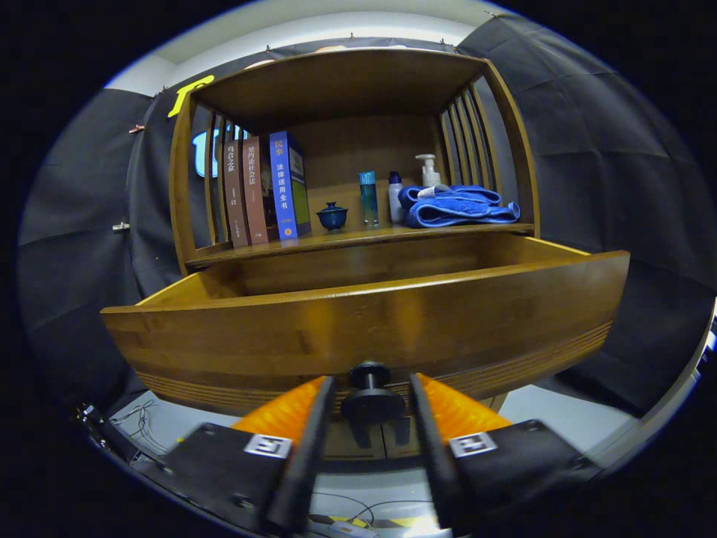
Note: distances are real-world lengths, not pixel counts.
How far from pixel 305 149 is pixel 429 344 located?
2.143 ft

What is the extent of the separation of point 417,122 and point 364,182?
31.0 cm

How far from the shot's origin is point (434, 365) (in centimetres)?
15.1

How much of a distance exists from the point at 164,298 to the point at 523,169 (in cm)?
53.6

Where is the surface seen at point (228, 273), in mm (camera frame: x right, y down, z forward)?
(-234, 6, 398)

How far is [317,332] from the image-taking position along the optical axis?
144 mm

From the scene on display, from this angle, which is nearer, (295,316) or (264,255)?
(295,316)

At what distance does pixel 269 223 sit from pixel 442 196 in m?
0.352

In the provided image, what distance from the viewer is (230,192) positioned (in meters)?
0.432

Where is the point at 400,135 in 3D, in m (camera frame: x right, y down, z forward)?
(0.110, -0.429, 0.581)

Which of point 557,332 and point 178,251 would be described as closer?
point 557,332

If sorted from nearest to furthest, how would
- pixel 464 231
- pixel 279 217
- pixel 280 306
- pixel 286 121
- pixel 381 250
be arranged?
pixel 280 306
pixel 464 231
pixel 381 250
pixel 279 217
pixel 286 121

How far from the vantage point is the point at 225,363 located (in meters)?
0.151

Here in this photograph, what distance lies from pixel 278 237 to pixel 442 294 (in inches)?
18.74

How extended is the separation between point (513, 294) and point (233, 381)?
22.0 centimetres

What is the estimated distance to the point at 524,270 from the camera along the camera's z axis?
137mm

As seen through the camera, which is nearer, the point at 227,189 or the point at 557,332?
the point at 557,332

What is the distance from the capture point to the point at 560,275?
136mm

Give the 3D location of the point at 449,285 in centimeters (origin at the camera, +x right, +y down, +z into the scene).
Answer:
(5.4, 1.1, 13.8)

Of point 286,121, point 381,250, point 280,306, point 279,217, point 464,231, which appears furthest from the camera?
point 286,121

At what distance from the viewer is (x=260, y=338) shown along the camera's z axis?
5.74 inches

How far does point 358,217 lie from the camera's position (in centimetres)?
63.9

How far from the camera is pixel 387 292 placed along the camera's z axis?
139 millimetres
